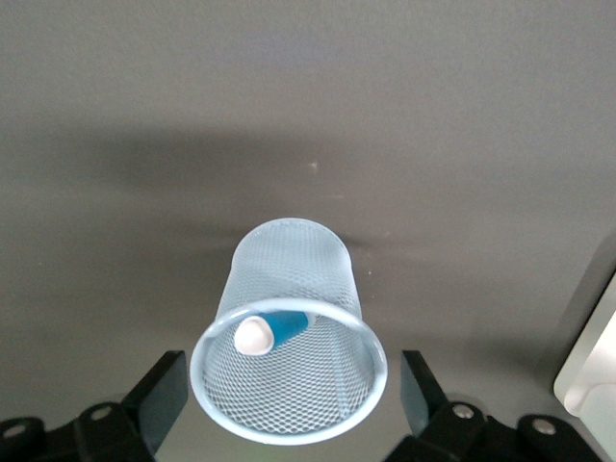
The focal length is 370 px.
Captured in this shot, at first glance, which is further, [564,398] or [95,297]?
[564,398]

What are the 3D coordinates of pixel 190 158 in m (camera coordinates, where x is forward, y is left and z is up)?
(0.214, 0.069, 0.043)

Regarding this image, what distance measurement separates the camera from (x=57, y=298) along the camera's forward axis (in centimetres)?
25.4

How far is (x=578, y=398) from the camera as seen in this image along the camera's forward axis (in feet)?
0.98

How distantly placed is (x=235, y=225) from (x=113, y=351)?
14.5 centimetres

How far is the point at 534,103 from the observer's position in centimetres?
20.8

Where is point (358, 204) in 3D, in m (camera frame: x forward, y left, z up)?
(0.232, -0.030, 0.017)

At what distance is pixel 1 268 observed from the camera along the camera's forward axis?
242 millimetres

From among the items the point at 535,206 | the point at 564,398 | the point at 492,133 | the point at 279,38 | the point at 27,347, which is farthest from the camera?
the point at 564,398

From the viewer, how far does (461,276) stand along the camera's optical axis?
260 mm

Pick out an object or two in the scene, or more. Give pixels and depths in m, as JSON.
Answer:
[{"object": "blue marker", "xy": [288, 325], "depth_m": 0.182}, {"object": "pale blue cup", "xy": [288, 269], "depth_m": 0.184}]

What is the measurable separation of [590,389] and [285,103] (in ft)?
1.05

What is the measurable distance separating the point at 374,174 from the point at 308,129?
0.05m

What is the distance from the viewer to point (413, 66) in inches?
7.76

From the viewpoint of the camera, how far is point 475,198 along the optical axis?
23.4 cm

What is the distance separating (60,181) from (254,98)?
125 millimetres

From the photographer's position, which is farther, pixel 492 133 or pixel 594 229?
pixel 594 229

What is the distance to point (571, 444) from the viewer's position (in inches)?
3.50
